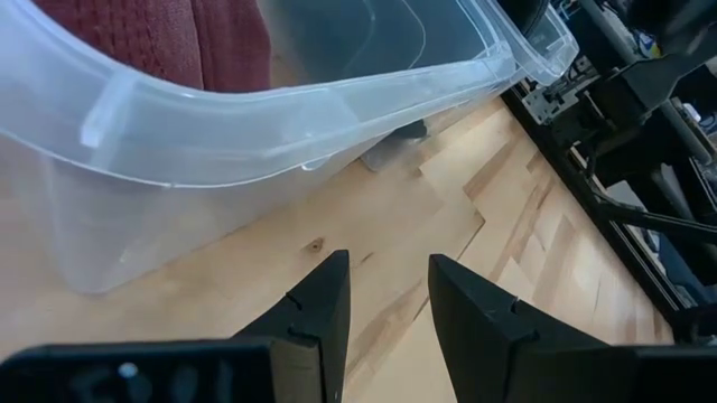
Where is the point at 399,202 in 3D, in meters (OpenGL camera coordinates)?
(0.034, 0.002, -0.329)

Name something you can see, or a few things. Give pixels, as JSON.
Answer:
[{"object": "maroon hat", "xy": [168, 40]}]

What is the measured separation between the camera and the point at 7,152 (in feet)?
0.522

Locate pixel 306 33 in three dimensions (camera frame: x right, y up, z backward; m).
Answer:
(-0.049, 0.153, -0.323)

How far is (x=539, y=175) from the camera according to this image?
0.567 m

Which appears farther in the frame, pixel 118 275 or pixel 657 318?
pixel 657 318

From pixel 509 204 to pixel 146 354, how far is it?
18.46 inches

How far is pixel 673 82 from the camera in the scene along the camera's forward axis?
48.5 centimetres

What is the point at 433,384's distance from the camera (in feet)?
0.847

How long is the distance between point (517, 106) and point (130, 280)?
60.3 centimetres

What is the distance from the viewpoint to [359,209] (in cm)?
29.4

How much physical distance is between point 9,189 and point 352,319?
0.192m

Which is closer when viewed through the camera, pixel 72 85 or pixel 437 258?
pixel 72 85

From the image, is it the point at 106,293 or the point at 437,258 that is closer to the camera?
the point at 437,258

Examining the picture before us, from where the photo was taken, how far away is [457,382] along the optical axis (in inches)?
3.33

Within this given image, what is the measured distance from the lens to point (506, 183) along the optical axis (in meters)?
0.481

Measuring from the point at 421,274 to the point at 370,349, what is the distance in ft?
0.282

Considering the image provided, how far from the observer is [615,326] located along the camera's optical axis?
1.574ft
